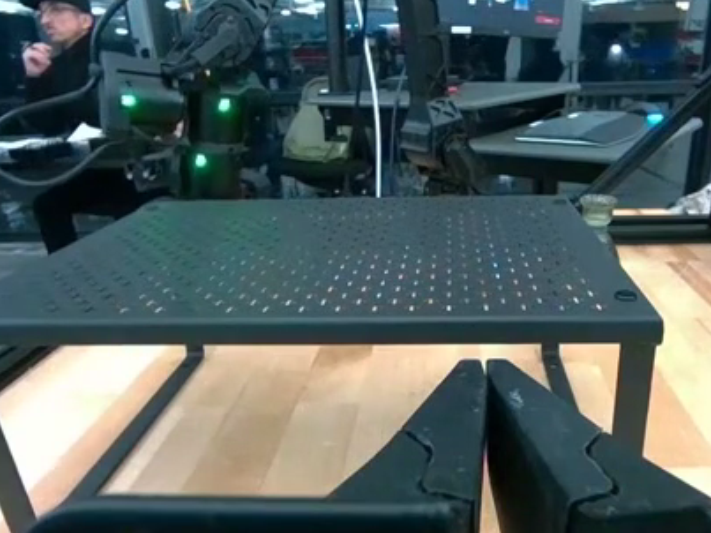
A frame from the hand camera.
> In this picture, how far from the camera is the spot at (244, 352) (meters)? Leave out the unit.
0.531
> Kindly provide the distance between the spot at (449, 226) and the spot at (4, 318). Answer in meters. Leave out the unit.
0.242
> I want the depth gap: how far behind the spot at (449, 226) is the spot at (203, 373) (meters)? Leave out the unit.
0.130
